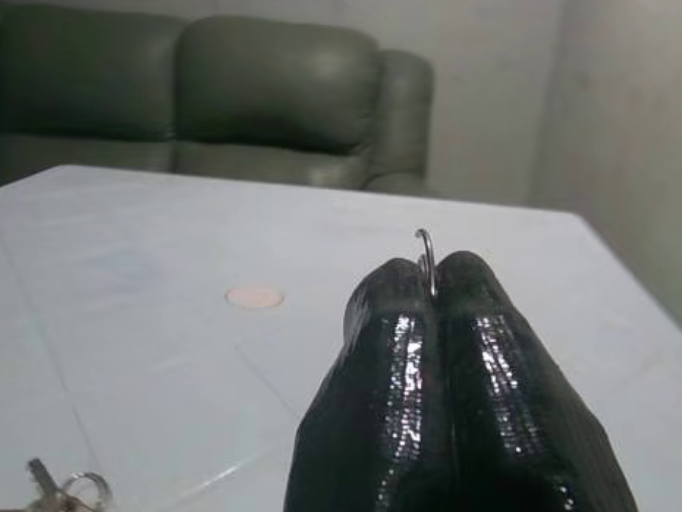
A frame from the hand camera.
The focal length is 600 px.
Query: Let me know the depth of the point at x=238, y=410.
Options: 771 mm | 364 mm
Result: 364 mm
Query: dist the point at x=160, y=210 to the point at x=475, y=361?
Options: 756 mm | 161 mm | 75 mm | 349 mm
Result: 756 mm
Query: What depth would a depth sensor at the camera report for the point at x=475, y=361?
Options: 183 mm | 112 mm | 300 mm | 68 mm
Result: 68 mm
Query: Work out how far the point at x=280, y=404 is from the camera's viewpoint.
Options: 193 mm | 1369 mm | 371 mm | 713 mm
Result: 371 mm
